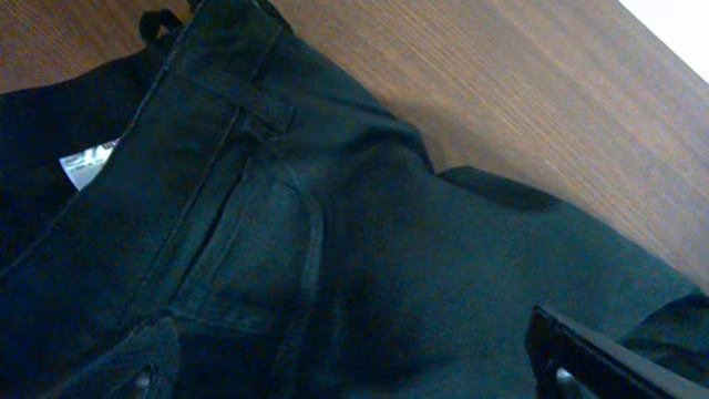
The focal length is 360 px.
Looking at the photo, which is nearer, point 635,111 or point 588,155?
point 588,155

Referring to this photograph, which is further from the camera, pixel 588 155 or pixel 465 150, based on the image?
pixel 588 155

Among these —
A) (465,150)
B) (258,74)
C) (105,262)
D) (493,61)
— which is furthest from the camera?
(493,61)

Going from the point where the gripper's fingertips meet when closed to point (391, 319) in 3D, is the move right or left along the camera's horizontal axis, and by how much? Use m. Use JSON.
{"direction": "right", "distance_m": 0.024}

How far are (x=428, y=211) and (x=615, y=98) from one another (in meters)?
0.253

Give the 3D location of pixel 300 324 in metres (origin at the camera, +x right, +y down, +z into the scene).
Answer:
(-0.032, 0.073, 0.212)

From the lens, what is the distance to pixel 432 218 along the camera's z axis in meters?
0.249

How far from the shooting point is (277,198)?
0.733 ft

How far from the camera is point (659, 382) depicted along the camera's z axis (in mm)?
58

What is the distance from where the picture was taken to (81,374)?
0.063 metres

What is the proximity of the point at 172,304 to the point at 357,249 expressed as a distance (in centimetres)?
11.0

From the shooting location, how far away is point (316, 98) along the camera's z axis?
24.8cm

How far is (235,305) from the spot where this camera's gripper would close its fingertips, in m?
0.127

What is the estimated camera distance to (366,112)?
0.255m

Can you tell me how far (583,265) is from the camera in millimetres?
272

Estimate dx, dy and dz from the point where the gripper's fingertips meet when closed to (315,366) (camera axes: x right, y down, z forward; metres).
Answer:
(-0.022, 0.063, 0.114)

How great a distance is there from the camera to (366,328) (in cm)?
21.9

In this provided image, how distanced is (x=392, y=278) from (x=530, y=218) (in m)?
0.123

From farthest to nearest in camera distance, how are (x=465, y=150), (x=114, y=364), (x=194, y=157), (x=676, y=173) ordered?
(x=676, y=173)
(x=465, y=150)
(x=194, y=157)
(x=114, y=364)

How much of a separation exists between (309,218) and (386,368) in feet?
0.334

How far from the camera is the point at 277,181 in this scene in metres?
0.227

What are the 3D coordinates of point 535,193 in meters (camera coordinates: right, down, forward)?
(0.145, -0.005, 0.287)

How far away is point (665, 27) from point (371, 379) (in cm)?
47.7

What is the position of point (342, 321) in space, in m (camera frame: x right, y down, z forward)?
(-0.007, 0.074, 0.219)

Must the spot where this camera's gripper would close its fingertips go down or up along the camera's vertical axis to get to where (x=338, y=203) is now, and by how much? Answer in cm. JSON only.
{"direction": "up", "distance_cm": 3.2}

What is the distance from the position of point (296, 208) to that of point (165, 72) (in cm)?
11.6

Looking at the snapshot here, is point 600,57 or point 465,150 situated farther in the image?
point 600,57
